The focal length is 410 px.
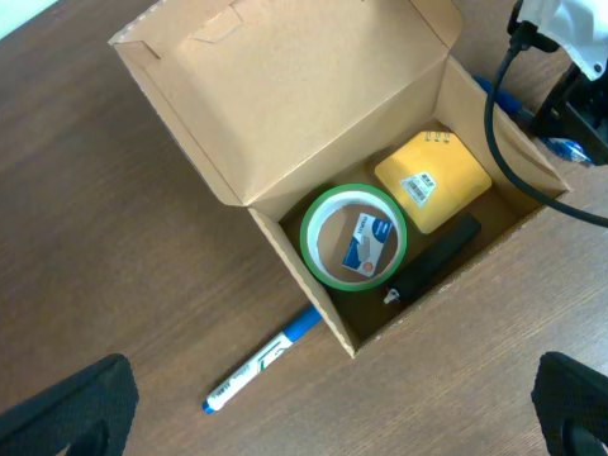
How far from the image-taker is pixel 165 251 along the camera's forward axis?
42.8cm

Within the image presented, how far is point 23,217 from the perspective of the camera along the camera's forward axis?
1.533 ft

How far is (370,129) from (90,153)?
1.026 ft

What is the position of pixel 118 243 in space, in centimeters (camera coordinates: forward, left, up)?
(44.0, 19.0, -1.6)

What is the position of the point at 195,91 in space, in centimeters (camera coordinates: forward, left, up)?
(31.5, 8.0, 10.2)

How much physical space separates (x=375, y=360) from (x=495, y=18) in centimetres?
35.7

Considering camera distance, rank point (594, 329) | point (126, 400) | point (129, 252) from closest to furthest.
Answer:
point (126, 400), point (594, 329), point (129, 252)

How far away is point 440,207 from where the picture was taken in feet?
1.201

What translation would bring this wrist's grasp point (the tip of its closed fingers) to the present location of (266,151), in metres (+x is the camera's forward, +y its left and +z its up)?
(0.214, 0.035, 0.091)

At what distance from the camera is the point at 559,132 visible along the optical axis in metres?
0.329

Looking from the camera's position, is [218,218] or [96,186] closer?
[218,218]

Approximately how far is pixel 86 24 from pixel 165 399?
422 mm

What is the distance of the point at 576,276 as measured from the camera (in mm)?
346

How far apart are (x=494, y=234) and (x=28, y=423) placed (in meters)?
0.366

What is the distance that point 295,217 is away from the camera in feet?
1.297

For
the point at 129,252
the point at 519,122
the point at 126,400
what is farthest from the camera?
the point at 129,252

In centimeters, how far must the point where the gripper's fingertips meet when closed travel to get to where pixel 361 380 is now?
29.8

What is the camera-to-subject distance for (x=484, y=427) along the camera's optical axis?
0.343m

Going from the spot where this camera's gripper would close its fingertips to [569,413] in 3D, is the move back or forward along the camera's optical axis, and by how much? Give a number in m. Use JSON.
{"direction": "back", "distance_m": 0.017}

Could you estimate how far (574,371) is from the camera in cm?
7.7

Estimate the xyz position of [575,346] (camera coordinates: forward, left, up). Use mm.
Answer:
(338, -238, -104)

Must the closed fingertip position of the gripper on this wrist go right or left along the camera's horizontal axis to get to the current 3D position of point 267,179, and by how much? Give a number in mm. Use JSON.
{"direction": "left", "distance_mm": 34}

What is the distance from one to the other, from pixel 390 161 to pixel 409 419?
0.769ft

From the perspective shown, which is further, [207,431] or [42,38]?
[42,38]

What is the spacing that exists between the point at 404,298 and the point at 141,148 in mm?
314

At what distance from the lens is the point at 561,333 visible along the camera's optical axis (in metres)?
0.342

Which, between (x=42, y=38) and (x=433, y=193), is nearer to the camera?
(x=433, y=193)
